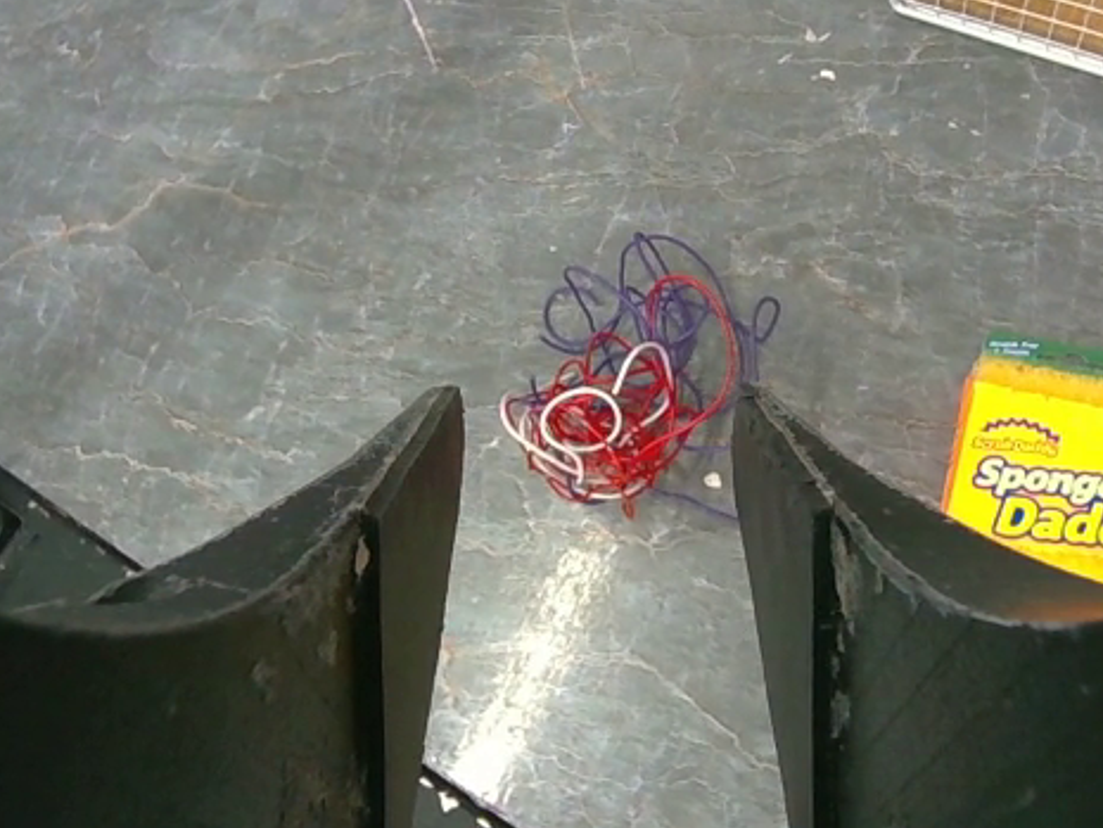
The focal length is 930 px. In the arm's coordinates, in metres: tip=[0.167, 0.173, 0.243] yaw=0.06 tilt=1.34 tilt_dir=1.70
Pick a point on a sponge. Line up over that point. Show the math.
Sponge: at (1080, 475)
Where the gripper would land: (759, 605)
Gap right in the image: about 0.108 m
Gap up in the image: about 0.024 m
Image right, in the arm's axes = (cos(yaw), sin(yaw)) = (cos(0.06), sin(0.06)) = (0.998, 0.060)
Image up, in the arm's axes = (-sin(yaw), cos(yaw)) = (-0.060, 0.998)
Move = gap right * image right + gap up * image up = 0.108 * (0.998, 0.060) + 0.024 * (-0.060, 0.998) = (0.106, 0.030) m
Target = tip + move = (0.167, 0.173) + (0.106, 0.030) = (0.273, 0.203) m
Distance to move = sqrt(0.106^2 + 0.030^2) = 0.110 m
Lined up before moving (within 0.02 m)? 0.110 >= 0.02, so no
